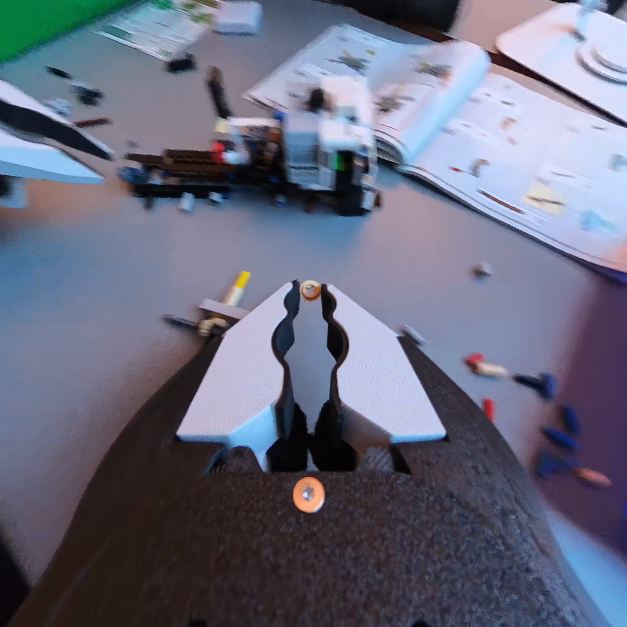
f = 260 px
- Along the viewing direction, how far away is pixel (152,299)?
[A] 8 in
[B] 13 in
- A
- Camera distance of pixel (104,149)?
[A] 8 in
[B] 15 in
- A
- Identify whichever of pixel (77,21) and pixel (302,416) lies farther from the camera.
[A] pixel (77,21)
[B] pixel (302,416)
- A
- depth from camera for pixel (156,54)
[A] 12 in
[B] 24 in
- A
